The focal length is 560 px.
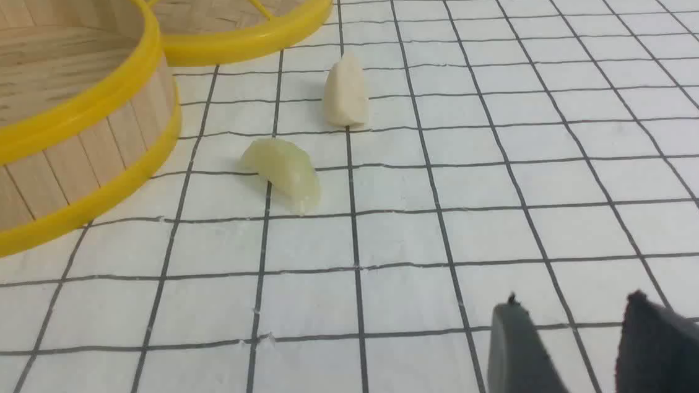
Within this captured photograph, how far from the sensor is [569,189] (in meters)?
0.325

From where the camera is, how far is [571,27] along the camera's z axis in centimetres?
47.9

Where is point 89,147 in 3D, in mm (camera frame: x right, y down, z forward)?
(-135, -25, 296)

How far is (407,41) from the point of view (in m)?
0.467

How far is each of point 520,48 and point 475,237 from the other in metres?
0.222

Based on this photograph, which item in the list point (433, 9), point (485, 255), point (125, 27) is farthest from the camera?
point (433, 9)

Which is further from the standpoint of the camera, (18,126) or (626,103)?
(626,103)

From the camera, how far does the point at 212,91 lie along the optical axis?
0.413 m

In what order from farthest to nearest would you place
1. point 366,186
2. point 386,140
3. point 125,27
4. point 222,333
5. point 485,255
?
point 125,27 → point 386,140 → point 366,186 → point 485,255 → point 222,333

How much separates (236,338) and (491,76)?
277 millimetres

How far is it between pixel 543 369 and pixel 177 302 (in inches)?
8.52

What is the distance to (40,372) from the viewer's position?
0.800ft

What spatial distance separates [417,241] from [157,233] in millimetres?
140

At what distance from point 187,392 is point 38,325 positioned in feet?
0.275

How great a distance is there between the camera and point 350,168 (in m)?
0.344

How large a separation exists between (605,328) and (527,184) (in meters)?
0.102

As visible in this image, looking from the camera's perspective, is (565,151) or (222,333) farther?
(565,151)

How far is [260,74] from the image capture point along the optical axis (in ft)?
1.412

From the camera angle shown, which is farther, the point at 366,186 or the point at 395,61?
the point at 395,61

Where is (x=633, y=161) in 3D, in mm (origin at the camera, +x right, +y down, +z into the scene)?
(173, -21, 343)

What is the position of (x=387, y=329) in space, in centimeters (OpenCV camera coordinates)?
(1.8, 6.1, 25.6)

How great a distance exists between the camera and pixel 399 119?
1.252ft

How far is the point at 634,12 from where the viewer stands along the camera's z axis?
49.8cm
